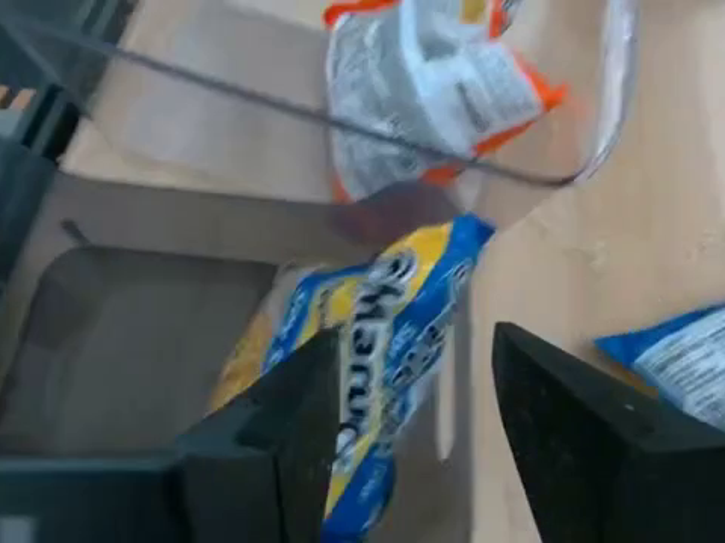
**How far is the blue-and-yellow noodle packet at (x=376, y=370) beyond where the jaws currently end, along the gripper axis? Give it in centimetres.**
2.1 centimetres

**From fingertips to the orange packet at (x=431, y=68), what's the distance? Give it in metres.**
0.151 metres

